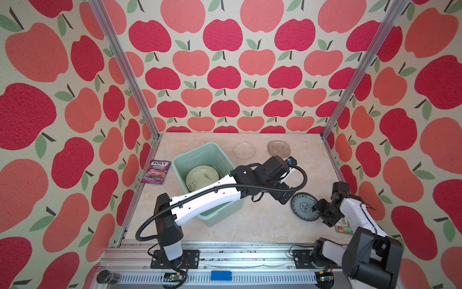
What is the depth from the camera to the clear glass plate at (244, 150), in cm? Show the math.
Edges: (232, 150), (255, 150)
Actual size ≈ 15.3 cm
Size in pixels = 255 - 232 = 23 px
Focal length ≈ 180 px
Depth = focal length × actual size / size in pixels = 180 × 15.3 / 23 = 119.7 cm
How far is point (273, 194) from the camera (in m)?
0.611
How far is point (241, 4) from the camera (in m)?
0.746
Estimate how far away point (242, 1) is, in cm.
74.2
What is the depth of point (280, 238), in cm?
81.2
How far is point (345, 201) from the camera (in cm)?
59.9
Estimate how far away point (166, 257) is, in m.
0.607
